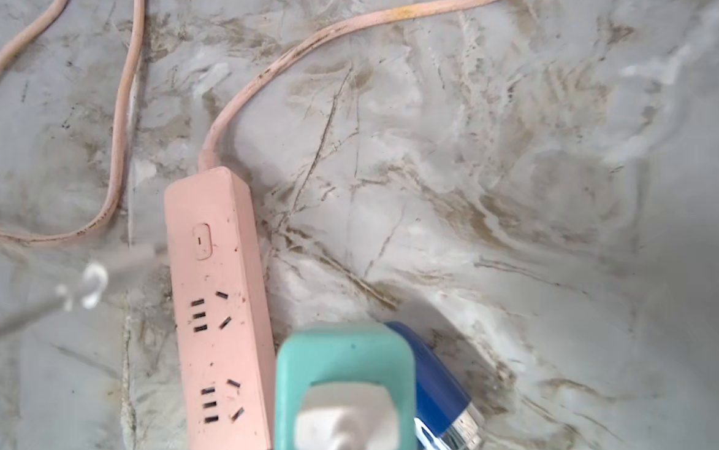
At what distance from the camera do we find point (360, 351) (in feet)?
0.25

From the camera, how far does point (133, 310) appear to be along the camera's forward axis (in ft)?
0.82

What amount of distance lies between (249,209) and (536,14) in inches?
7.53

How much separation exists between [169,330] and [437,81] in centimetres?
21.0

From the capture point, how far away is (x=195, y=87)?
27.4cm

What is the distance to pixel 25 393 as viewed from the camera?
25.5 cm

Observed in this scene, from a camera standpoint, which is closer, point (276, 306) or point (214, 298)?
point (214, 298)

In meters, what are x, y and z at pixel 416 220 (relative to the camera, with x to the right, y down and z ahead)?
(0.031, -0.002, 0.228)

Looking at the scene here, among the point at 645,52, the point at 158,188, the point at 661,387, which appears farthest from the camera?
the point at 158,188

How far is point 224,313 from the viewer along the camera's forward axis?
8.22 inches

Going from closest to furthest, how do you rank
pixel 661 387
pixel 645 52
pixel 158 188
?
1. pixel 661 387
2. pixel 645 52
3. pixel 158 188

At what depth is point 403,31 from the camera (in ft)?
0.83

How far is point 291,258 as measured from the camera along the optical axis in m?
0.24

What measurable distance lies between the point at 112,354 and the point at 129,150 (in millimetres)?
125

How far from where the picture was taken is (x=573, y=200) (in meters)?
0.21

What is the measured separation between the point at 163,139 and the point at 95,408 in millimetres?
163

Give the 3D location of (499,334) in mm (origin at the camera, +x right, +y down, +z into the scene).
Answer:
(70, 51, 208)

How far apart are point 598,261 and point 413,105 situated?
4.85 inches

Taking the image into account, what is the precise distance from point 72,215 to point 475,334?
0.27 metres

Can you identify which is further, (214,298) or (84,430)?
(84,430)

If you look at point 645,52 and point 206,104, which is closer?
point 645,52

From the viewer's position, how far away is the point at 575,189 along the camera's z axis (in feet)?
0.71

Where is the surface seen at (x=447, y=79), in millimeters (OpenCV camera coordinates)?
(50, -77, 240)
